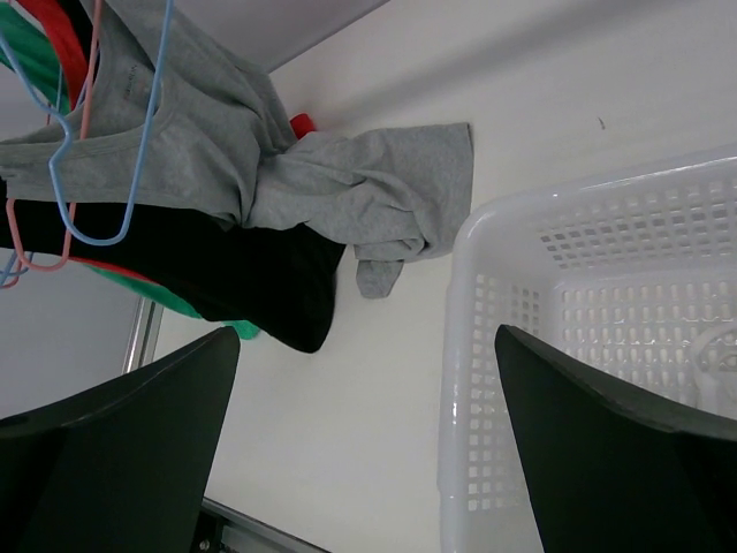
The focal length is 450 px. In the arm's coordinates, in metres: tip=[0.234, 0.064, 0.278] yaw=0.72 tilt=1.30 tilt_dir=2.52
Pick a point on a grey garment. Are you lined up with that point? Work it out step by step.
Grey garment: at (387, 192)
Where the gripper would land if lowered vertically: (590, 394)
Gap right in the picture ≈ -0.162 m
Gap up in the picture ≈ 0.218 m
Picture right, in the arm's axes = (cos(yaw), sin(yaw)) = (cos(0.72), sin(0.72)) = (0.752, 0.659)
Picture up, in the arm's axes = (-sin(yaw), cos(yaw)) = (-0.659, 0.752)
Move = gap right × picture right + gap up × picture up = -0.162 × (0.752, 0.659) + 0.218 × (-0.659, 0.752) = (-0.265, 0.057) m
Target = tip + move = (0.234, 0.064) + (-0.265, 0.057) = (-0.031, 0.121) m
Length of the move = √((-0.265)² + 0.057²) = 0.271 m
Lined up (within 0.02 m)? 0.271 ≥ 0.02, so no
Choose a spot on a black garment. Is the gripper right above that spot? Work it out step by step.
Black garment: at (267, 277)
Where the gripper would land if lowered vertically: (590, 394)
Gap right in the picture ≈ -0.319 m
Gap up in the picture ≈ 0.150 m
Picture right, in the arm's axes = (cos(yaw), sin(yaw)) = (cos(0.72), sin(0.72)) = (0.752, 0.659)
Picture up, in the arm's axes = (-sin(yaw), cos(yaw)) = (-0.659, 0.752)
Move = gap right × picture right + gap up × picture up = -0.319 × (0.752, 0.659) + 0.150 × (-0.659, 0.752) = (-0.339, -0.097) m
Target = tip + move = (0.234, 0.064) + (-0.339, -0.097) = (-0.105, -0.033) m
Length of the move = √((-0.339)² + (-0.097)²) = 0.353 m
Lined up (within 0.02 m)? 0.353 ≥ 0.02, so no
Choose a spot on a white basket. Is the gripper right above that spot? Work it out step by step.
White basket: at (615, 267)
Where the gripper would land if lowered vertically: (590, 394)
Gap right in the picture ≈ 0.036 m
Gap up in the picture ≈ 0.091 m
Picture right, in the arm's axes = (cos(yaw), sin(yaw)) = (cos(0.72), sin(0.72)) = (0.752, 0.659)
Picture up, in the arm's axes = (-sin(yaw), cos(yaw)) = (-0.659, 0.752)
Move = gap right × picture right + gap up × picture up = 0.036 × (0.752, 0.659) + 0.091 × (-0.659, 0.752) = (-0.033, 0.092) m
Target = tip + move = (0.234, 0.064) + (-0.033, 0.092) = (0.201, 0.156) m
Length of the move = √((-0.033)² + 0.092²) = 0.098 m
Lined up (within 0.02 m)? 0.098 ≥ 0.02, so no
